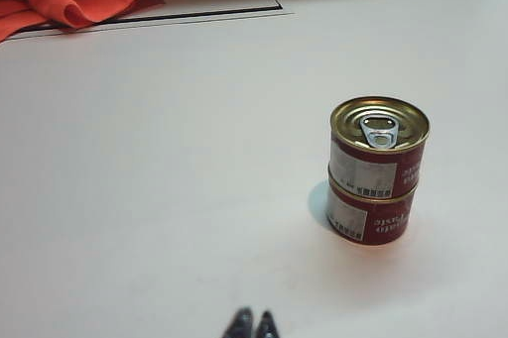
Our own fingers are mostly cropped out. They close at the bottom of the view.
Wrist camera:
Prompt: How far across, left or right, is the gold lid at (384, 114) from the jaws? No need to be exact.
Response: 5 centimetres right

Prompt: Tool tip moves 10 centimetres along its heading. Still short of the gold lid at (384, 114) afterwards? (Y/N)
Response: Y

